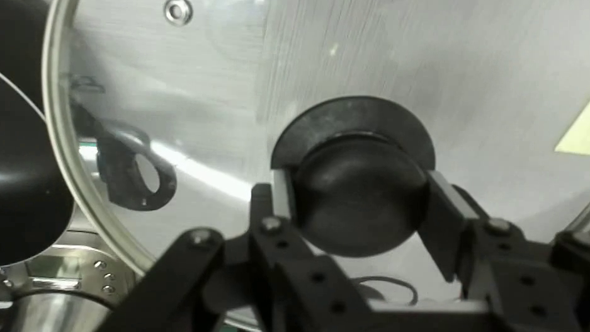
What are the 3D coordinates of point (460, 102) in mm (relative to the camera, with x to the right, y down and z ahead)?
(151, -59, 431)

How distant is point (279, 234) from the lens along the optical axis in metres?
0.123

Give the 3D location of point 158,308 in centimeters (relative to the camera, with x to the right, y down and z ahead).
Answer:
(-2.8, 2.9, 9.3)

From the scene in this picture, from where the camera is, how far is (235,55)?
1.266 ft

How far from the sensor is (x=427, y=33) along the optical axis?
38.4 cm

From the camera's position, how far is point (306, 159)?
0.162 metres

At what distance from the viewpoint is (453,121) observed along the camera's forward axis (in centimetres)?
44.4

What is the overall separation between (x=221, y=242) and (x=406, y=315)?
0.047 metres

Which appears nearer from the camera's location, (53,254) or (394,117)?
(394,117)

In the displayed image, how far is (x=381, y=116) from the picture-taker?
0.168m

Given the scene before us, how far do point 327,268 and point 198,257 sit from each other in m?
0.031

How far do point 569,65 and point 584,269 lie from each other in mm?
356

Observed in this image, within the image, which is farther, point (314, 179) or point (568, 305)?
point (314, 179)

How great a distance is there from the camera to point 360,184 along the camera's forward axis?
0.511 ft

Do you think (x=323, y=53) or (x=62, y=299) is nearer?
(x=323, y=53)

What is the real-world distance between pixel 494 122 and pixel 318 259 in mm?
394

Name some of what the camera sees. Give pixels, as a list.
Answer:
- glass lid (354, 58)

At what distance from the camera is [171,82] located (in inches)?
15.63
